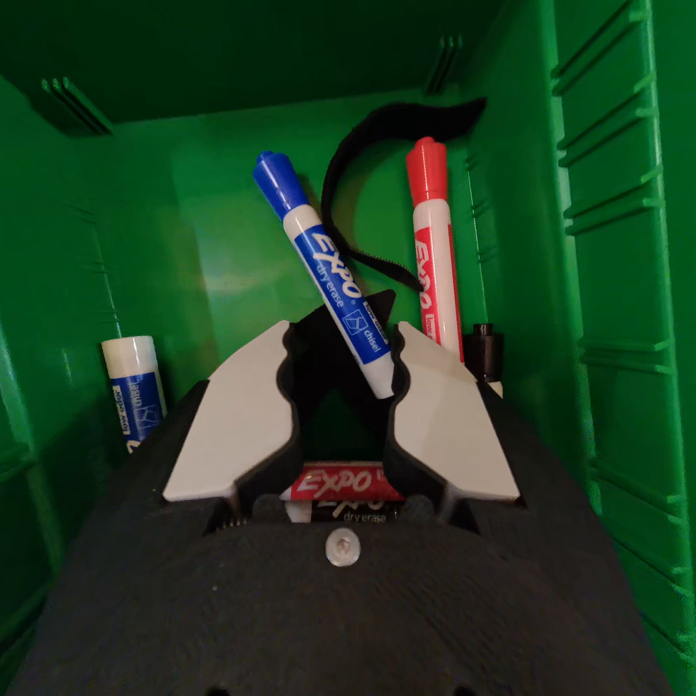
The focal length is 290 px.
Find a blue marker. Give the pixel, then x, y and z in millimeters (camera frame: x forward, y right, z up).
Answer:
(324, 271), at (124, -10, 32)

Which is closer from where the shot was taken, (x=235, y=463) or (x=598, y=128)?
(x=235, y=463)

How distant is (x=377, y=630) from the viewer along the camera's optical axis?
4.1cm

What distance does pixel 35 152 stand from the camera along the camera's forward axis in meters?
0.11

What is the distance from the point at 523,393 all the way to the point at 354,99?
16.3 centimetres

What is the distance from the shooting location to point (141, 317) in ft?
0.46

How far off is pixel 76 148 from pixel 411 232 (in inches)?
6.27

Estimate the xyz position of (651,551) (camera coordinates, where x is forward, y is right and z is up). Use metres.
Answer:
(0.097, 0.101, -0.067)

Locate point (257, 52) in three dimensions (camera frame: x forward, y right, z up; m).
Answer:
(0.113, -0.035, 0.114)

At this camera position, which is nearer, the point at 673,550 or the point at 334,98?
the point at 673,550

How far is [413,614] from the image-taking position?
4.3 centimetres

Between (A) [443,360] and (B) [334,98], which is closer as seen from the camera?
(A) [443,360]

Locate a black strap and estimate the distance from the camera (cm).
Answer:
(331, 178), 12.9 cm

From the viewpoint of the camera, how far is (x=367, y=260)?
0.459ft

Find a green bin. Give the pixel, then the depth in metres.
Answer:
(150, 226), 0.138 metres

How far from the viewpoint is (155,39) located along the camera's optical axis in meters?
0.10

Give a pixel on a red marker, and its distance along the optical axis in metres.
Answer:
[433,241], 0.133 metres

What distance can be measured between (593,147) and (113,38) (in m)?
0.16

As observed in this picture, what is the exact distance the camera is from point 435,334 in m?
0.14

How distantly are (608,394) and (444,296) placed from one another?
6.9cm

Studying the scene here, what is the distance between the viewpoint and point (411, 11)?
0.11 meters
